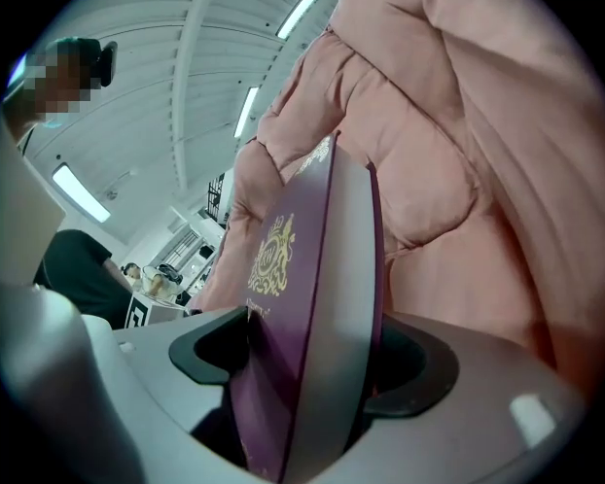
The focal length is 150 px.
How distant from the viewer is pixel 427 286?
128 mm

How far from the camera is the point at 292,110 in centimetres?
26.9

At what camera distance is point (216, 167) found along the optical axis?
11.708 feet

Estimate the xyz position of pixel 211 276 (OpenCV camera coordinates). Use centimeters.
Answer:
(-20.8, 8.0, 30.3)

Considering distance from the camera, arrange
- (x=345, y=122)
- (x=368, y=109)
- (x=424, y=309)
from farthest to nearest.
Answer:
(x=345, y=122)
(x=368, y=109)
(x=424, y=309)

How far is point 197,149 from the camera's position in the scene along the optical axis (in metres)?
2.467

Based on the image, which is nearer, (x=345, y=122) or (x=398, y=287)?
(x=398, y=287)

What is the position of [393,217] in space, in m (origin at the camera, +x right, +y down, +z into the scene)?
(0.129, -0.035, 0.185)

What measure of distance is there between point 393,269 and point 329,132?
299 mm

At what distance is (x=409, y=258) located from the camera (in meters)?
0.164

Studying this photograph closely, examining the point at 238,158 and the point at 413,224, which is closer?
the point at 413,224

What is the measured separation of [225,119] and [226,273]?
3.746 metres

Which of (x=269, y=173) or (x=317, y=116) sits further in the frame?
(x=269, y=173)

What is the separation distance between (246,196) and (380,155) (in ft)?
1.098

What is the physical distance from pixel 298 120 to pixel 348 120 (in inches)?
4.75

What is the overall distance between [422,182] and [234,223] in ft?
1.317

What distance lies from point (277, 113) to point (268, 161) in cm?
13.8

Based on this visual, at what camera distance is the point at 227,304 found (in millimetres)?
244

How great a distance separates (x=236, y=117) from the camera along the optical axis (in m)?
2.610

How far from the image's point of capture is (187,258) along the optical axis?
253.1 centimetres

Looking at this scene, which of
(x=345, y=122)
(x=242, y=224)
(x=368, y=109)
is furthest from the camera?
(x=242, y=224)

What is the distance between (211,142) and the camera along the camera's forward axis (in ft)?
8.734

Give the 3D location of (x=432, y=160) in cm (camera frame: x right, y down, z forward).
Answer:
(15.6, -9.8, 12.6)
